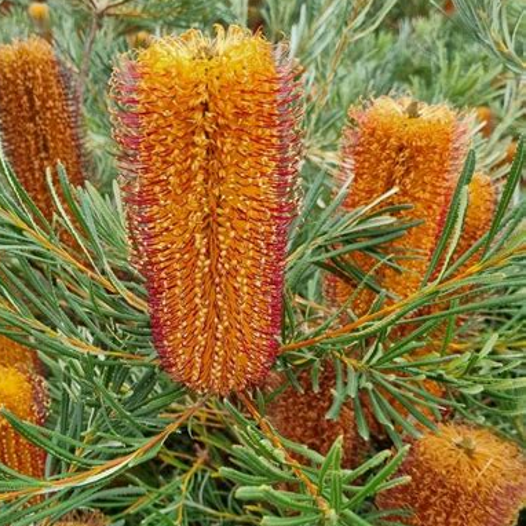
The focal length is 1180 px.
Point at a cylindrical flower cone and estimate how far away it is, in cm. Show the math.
Pixel: (209, 196)
Endpoints: (201, 33), (221, 394)
Size in pixels = √((221 - 201)² + (394 - 33)²) = 362 px
True size ≈ 15.6 cm
Distance = focal length × true size / size in pixels = 1180 × 15.6 / 362 = 50.9 cm
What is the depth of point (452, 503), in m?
0.577
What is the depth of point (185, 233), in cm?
50.8
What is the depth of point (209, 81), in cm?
47.9
